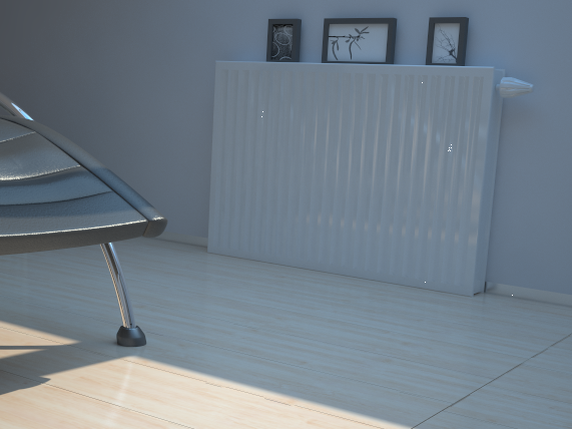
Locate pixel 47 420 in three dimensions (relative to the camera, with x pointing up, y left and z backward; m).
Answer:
(-0.39, 0.45, -1.66)

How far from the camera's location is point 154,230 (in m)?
2.03

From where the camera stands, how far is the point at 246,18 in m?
3.76

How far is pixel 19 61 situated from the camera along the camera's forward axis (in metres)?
4.54

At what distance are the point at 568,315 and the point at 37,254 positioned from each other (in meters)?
2.01

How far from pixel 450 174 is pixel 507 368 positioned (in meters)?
1.08

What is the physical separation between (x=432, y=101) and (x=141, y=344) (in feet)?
4.89

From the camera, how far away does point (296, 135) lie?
3.51 m

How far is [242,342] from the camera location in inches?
91.5

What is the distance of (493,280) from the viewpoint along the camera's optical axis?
3.22 m

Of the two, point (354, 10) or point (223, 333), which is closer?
point (223, 333)

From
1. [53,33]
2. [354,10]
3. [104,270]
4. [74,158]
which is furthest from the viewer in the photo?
[53,33]

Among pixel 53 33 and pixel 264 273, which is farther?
pixel 53 33

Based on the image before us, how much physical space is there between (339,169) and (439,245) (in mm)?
496

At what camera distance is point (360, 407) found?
184 centimetres

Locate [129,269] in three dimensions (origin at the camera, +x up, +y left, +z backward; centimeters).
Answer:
(-20, 58, -330)

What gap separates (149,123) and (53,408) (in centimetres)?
249

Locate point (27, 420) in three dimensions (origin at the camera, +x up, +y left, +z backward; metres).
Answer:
(-0.39, 0.49, -1.65)

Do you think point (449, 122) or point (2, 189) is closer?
point (2, 189)

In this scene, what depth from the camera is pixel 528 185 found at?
10.3 feet

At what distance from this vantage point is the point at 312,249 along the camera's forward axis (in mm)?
3498

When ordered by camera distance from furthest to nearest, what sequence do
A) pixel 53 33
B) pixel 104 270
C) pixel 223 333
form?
1. pixel 53 33
2. pixel 104 270
3. pixel 223 333

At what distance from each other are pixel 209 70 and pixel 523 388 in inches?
89.6
